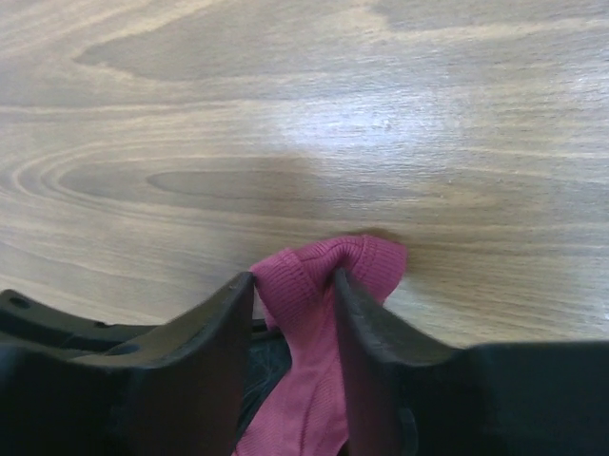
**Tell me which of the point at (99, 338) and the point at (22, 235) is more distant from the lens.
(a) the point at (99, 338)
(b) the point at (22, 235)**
b

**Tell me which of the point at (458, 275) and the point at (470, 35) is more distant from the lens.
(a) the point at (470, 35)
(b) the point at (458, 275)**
b

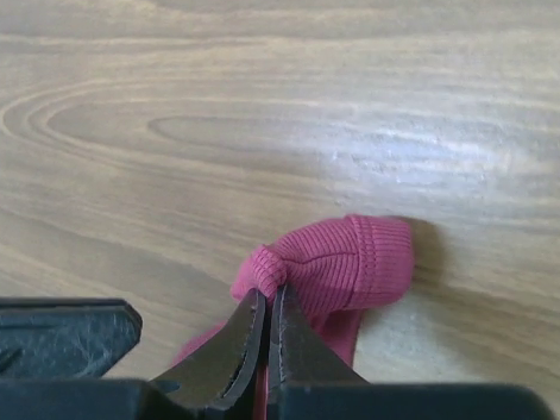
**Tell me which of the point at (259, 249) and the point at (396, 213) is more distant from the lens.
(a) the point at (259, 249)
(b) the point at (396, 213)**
b

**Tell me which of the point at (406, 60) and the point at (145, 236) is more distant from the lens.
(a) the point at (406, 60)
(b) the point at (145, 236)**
b

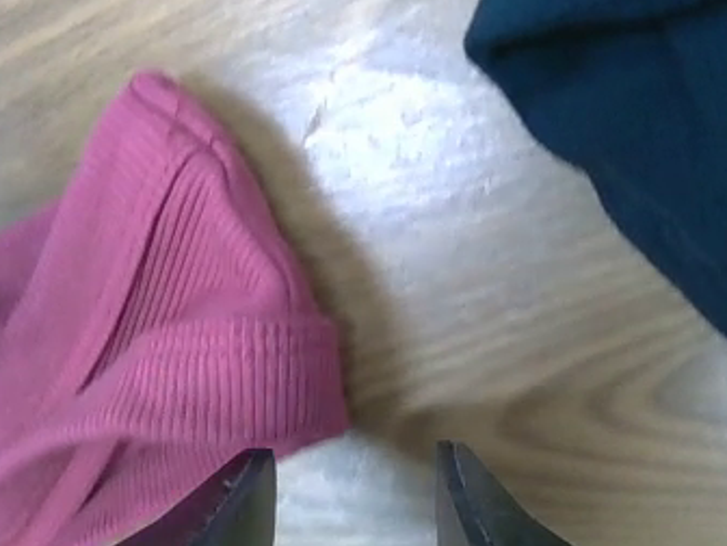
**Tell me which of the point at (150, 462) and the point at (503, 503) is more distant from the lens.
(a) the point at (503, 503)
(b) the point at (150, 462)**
b

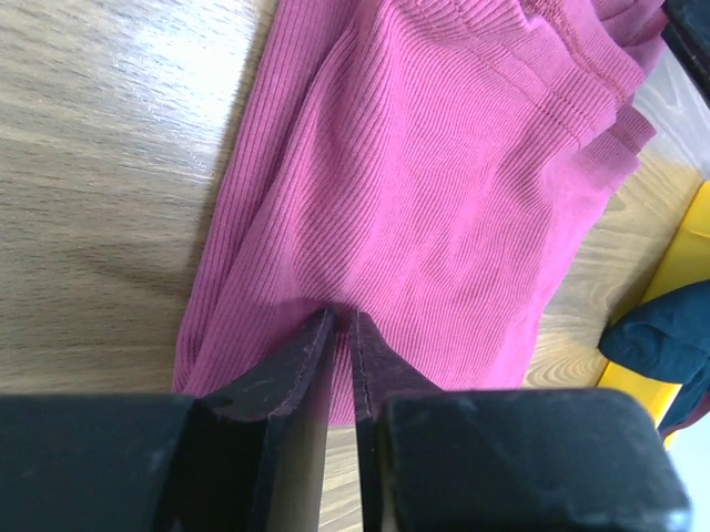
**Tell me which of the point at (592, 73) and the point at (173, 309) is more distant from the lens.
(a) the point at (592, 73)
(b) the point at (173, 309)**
a

